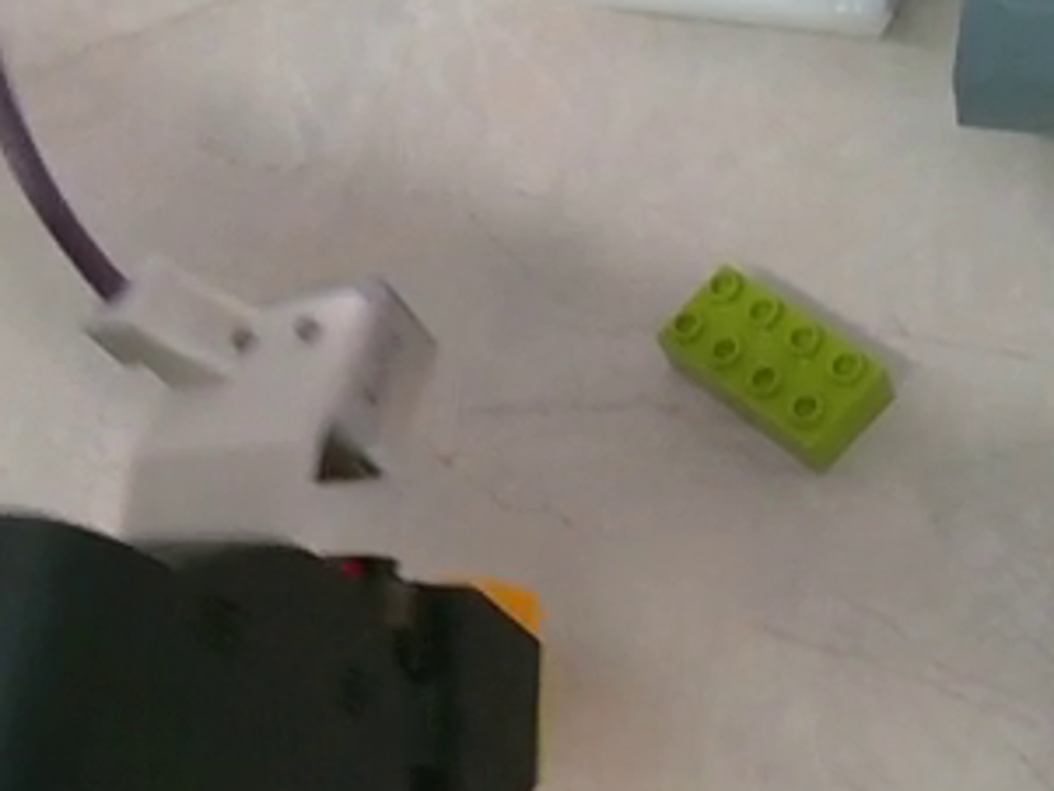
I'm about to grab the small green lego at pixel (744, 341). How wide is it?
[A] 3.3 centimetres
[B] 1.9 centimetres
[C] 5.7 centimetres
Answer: A
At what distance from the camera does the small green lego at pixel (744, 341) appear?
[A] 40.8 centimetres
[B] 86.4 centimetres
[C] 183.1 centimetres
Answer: A
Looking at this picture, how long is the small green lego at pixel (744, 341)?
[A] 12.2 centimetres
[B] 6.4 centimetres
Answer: B
